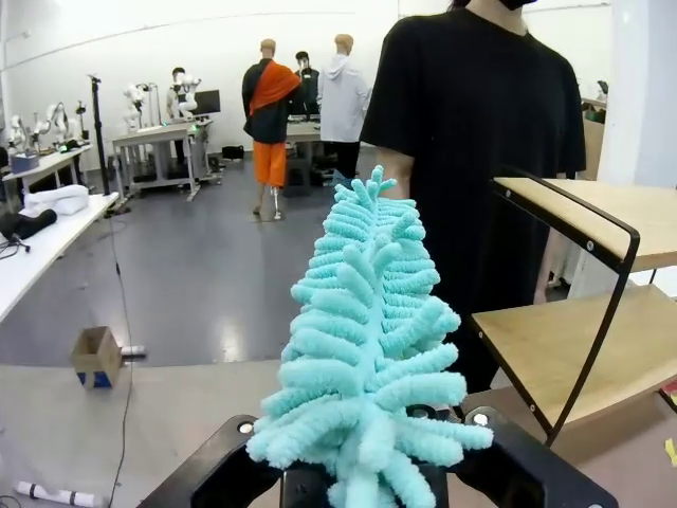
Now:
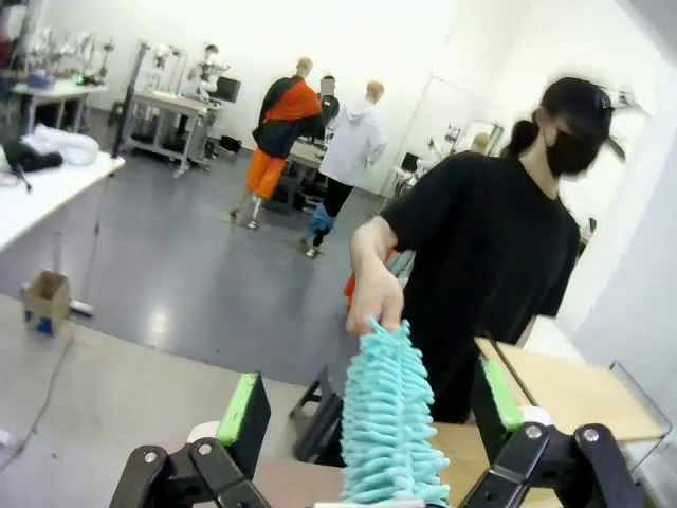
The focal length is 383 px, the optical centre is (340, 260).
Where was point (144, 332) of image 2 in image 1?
[206, 352]
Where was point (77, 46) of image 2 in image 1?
[49, 120]
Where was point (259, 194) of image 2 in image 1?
[273, 184]
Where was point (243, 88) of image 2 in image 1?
[222, 94]
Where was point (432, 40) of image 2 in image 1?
out of view
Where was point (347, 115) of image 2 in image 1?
[326, 75]
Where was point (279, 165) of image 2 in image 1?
[281, 150]
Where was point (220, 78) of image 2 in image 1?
[196, 94]
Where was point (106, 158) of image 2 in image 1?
[99, 198]
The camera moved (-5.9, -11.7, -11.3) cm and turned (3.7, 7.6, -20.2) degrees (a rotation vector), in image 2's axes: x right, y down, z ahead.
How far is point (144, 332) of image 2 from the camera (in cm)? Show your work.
In image 1: (206, 352)
Lens distortion: too large to triangulate
Estimated depth ≈ 188.7 cm
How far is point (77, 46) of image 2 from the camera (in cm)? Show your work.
In image 1: (49, 120)
Lens distortion: too large to triangulate
Estimated depth ≈ 331.6 cm
